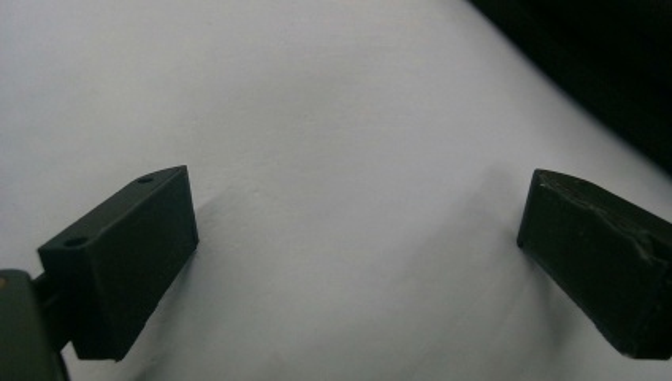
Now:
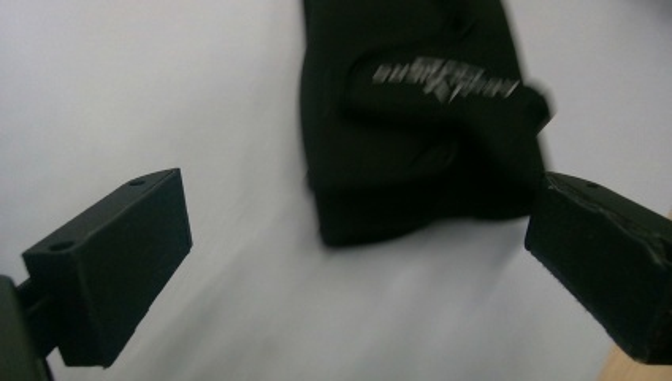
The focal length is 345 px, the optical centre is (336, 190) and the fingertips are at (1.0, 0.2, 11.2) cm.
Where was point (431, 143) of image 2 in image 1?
[565, 66]
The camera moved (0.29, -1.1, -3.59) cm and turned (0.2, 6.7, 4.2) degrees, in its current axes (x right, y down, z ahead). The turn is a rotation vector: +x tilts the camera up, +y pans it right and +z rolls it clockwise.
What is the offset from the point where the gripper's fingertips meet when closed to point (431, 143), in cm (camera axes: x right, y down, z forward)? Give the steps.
Same point in image 1: (565, 66)
Lens distortion: small
Without the rotation = (565, 66) rotated by (-0.2, -6.7, -4.2) degrees = (502, 61)
Shift in y = 61 − 143 = -82 px
Pixels from centre = 61 − 190 = -129 px
Depth = (focal length × move down − pixels from centre × move ahead) / shift = (345 × (-1.1) − (-129) × (-3.59)) / (-82) = (-379.5 − 463.11) / (-82) = -842.61 / (-82) = 10.3 cm
Right of the camera = (x − centre x) × depth / focal length = (431 − 336) × 10.3 / 345 = 2.8 cm
Down from the camera = (y − centre y) × depth / focal length = (143 − 190) × 10.3 / 345 = -1.4 cm
From the fingertips = (right, down, depth) − fingertips = (2.8, -1.4, 10.3) − (1.0, 0.2, 11.2) = (1.8, -1.6, -0.9) cm
Between the fingers? maybe
